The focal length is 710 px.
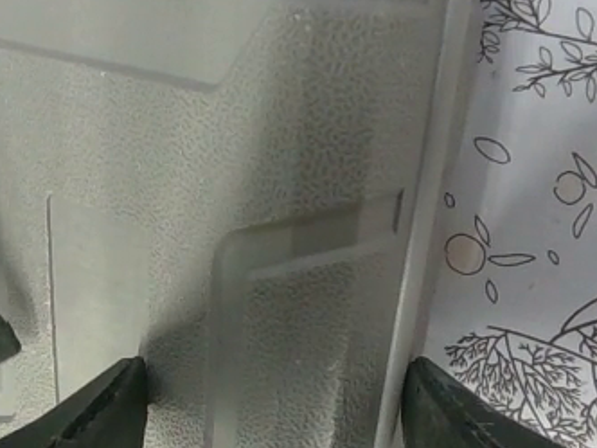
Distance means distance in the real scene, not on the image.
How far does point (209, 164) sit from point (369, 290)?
0.033m

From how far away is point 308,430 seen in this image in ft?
0.399

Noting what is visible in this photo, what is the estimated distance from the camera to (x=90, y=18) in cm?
12.6

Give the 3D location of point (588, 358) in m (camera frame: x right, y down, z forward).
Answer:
(0.057, 0.027, 0.138)

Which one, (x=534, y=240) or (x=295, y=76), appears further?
(x=534, y=240)

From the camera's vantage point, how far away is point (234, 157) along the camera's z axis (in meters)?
0.111

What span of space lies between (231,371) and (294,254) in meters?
0.027

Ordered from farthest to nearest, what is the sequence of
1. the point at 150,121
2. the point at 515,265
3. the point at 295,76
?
the point at 515,265 > the point at 150,121 > the point at 295,76

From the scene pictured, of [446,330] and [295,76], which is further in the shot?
[446,330]

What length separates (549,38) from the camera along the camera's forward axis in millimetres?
130

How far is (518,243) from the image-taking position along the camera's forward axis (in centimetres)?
14.2

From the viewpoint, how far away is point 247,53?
4.16 inches

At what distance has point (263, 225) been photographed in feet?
0.364

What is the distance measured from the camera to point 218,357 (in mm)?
125

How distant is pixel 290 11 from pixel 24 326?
0.109 meters

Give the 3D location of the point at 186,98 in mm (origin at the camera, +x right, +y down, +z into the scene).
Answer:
(-18, -20, 116)

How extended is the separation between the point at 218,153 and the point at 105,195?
33 mm

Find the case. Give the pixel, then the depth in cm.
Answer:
[218,117], 11.2 cm
